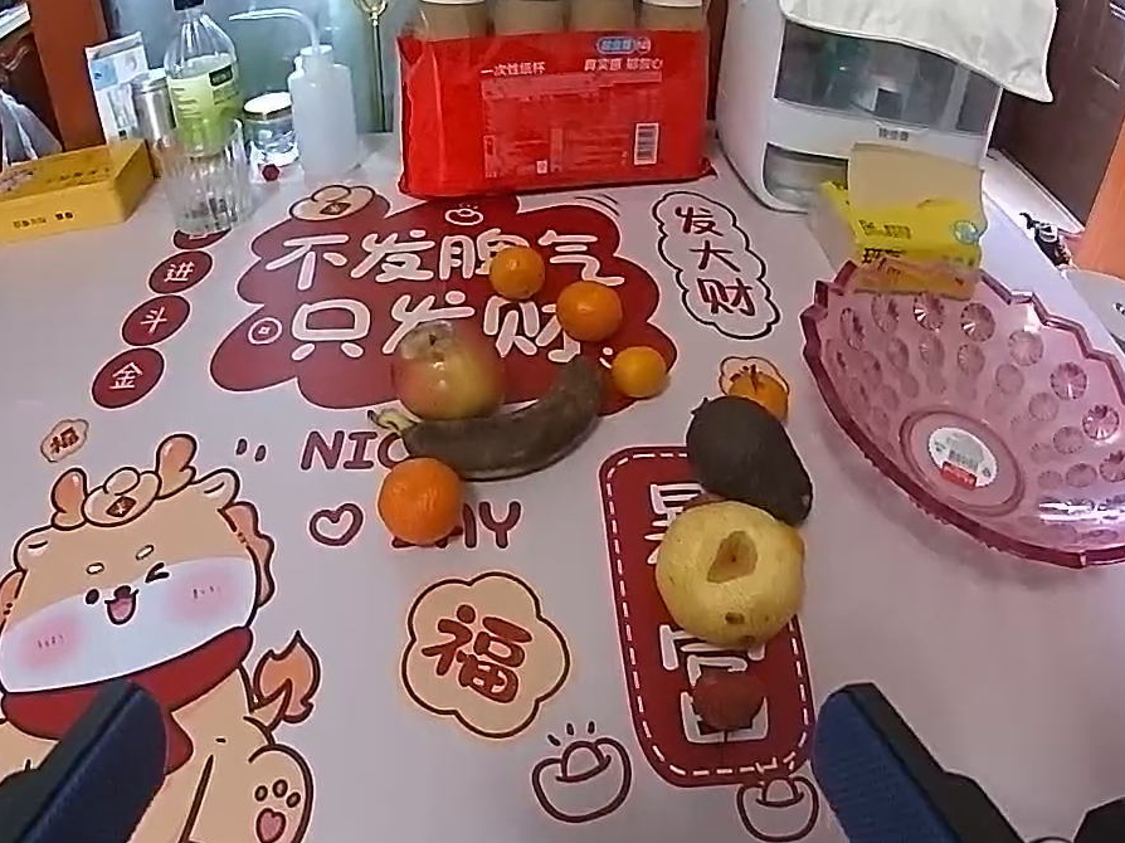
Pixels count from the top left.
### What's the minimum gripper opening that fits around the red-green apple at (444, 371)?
6.3 cm

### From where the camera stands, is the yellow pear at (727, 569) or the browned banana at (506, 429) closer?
the yellow pear

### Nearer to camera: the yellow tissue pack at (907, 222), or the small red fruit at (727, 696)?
the small red fruit

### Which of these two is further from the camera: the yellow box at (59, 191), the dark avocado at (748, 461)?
the yellow box

